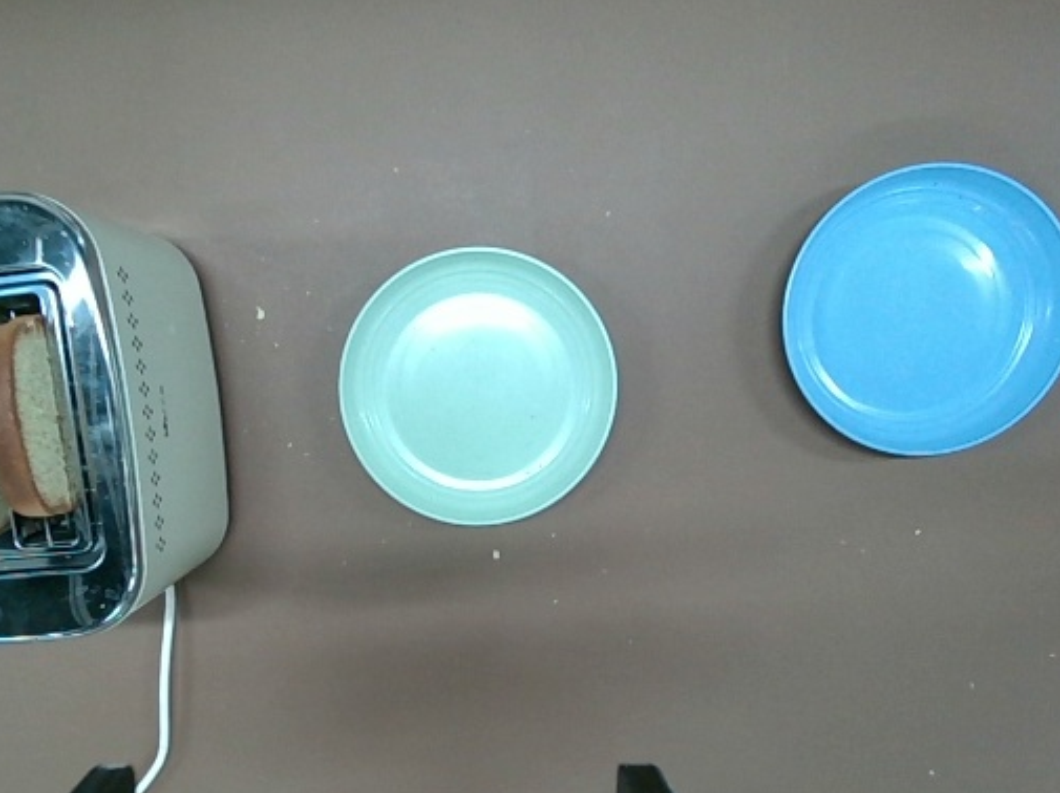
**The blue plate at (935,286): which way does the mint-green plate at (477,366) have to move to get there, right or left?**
Right.

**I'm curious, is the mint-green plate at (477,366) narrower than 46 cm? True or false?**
True.

